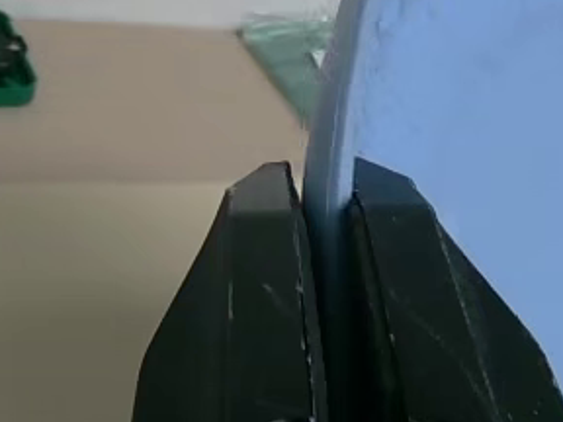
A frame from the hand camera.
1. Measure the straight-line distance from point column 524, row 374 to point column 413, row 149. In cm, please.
6.2 cm
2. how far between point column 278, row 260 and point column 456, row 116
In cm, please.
6.9 cm
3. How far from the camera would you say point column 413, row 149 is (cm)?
12.4 cm
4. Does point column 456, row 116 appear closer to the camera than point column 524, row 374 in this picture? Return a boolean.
false
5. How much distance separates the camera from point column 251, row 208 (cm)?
8.0 cm
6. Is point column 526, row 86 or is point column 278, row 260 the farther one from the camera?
point column 526, row 86
